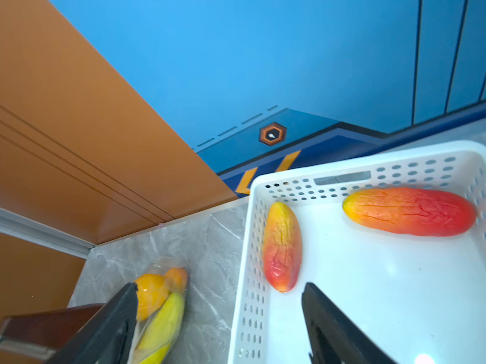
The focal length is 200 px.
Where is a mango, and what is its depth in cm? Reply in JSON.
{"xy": [399, 210], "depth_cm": 24.5}
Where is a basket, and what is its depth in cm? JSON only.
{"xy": [427, 293], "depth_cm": 22.6}
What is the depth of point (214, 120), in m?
0.331
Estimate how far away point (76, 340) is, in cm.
6.4
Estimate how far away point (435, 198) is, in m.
0.232
